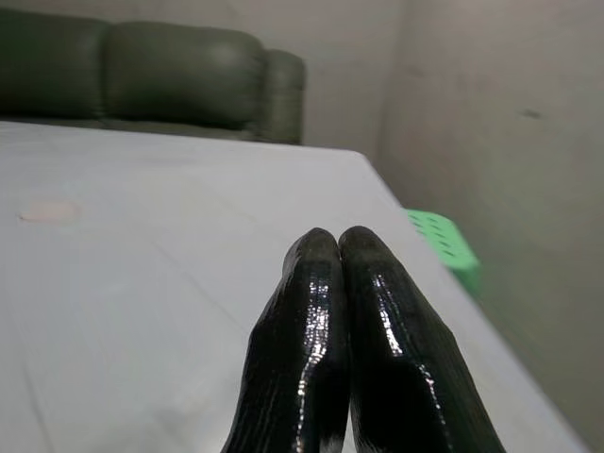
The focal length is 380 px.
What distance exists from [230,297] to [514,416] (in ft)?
0.62

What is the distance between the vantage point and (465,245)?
0.80m

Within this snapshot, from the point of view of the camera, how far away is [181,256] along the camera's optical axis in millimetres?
329

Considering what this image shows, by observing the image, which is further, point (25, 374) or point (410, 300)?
point (25, 374)

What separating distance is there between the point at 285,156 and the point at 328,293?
0.79 meters

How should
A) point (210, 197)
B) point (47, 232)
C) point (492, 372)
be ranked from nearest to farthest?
point (492, 372), point (47, 232), point (210, 197)

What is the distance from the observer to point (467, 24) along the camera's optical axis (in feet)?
3.27

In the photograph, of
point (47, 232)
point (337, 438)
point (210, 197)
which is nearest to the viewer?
point (337, 438)

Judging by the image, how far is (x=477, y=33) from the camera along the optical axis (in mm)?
944

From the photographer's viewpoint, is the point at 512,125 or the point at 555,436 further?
the point at 512,125

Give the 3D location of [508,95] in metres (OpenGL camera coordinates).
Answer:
(0.445, 0.272, -0.828)

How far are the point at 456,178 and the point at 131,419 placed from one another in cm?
95.3

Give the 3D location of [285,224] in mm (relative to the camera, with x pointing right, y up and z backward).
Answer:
(-18, -3, -413)

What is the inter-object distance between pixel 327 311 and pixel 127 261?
288 mm

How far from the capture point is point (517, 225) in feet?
2.64

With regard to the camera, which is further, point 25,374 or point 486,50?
point 486,50

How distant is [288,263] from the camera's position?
0.278 feet

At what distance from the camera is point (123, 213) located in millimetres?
398

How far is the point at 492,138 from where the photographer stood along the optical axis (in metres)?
0.86

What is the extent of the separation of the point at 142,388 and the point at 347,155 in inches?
25.46

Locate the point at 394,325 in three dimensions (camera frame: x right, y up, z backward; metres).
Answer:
(0.015, -0.017, -0.063)

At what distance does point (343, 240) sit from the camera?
0.301ft

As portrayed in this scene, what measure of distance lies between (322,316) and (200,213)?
372 millimetres
